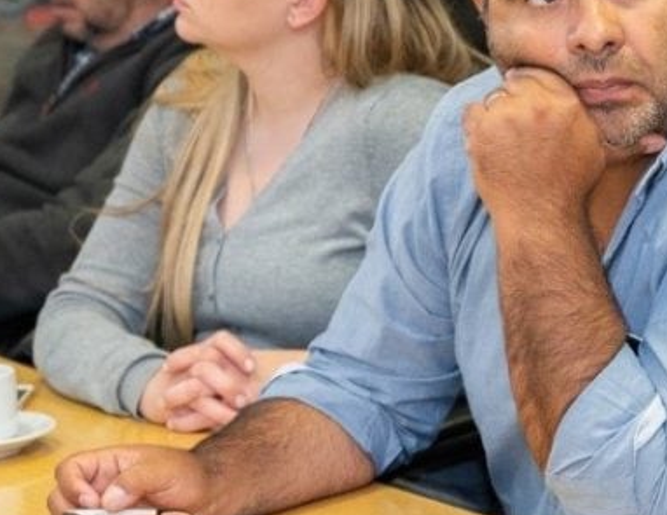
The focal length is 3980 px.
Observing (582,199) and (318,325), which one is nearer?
(582,199)

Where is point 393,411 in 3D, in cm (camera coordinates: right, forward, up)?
(6, 377, -15)

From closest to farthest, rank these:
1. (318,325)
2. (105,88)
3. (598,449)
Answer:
(598,449) < (318,325) < (105,88)

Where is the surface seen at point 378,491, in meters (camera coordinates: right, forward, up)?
(0.04, 3.60, -0.21)

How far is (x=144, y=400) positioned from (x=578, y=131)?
2.83 ft

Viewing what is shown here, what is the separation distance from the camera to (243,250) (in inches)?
181

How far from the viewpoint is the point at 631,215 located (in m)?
3.44

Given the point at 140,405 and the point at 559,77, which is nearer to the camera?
the point at 559,77

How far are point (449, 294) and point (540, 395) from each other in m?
0.52

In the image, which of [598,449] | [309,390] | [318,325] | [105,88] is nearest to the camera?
[598,449]

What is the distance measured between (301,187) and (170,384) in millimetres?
568

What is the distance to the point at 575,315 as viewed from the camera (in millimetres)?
3231

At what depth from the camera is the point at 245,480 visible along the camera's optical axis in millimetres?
3423

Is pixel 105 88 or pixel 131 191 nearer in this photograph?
pixel 131 191

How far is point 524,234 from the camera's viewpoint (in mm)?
3354

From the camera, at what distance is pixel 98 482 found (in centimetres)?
338

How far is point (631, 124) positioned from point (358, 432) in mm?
449

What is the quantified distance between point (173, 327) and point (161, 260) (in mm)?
86

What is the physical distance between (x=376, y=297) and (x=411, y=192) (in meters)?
0.11

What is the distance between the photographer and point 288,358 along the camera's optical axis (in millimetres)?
4229

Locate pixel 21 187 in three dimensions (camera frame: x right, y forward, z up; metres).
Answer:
(-0.46, 5.93, 0.10)

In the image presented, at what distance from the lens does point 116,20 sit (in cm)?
588

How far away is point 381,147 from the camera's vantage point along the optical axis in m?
4.58
